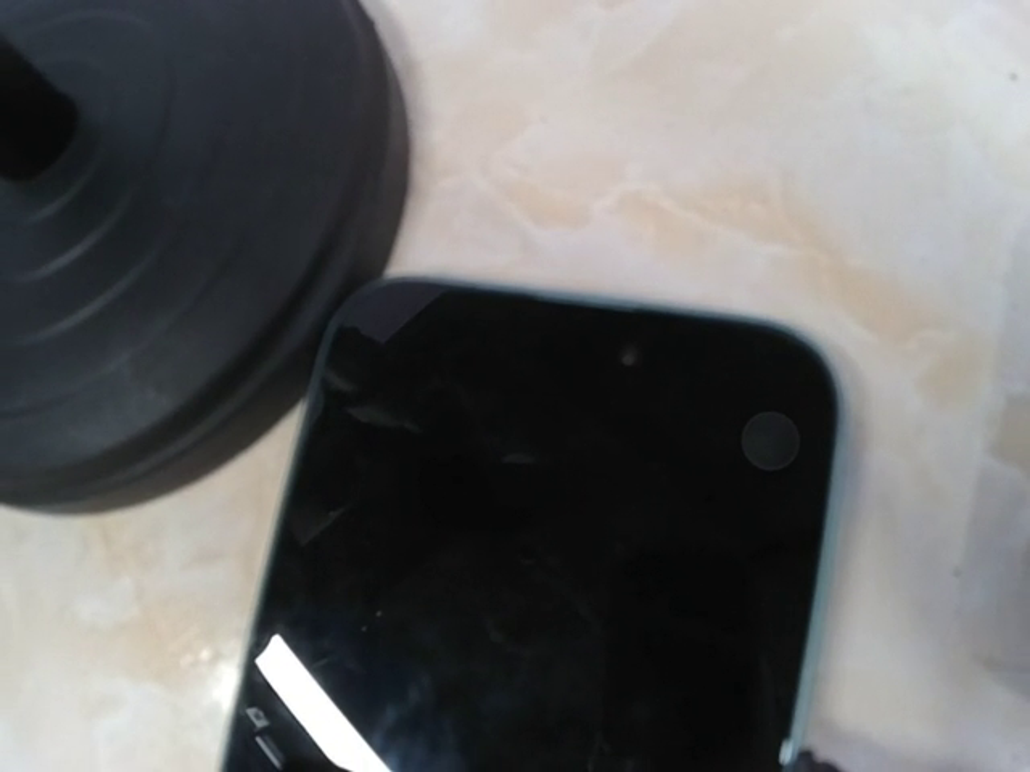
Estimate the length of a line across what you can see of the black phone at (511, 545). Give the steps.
Physical span ≈ 7.0 cm
Edges: (281, 521), (820, 578)
Span in pixels = √((820 - 281)² + (578 - 521)²) = 542 px
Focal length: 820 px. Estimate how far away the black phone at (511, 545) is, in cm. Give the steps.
Depth = focal length · physical span / span in pixels = 820 · 7.0 / 542 = 10.6 cm
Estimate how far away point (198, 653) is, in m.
0.112
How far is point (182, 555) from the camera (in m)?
0.116
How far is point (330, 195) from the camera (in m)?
0.115
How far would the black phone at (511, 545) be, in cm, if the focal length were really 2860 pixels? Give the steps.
Depth = focal length · physical span / span in pixels = 2860 · 7.0 / 542 = 36.9 cm
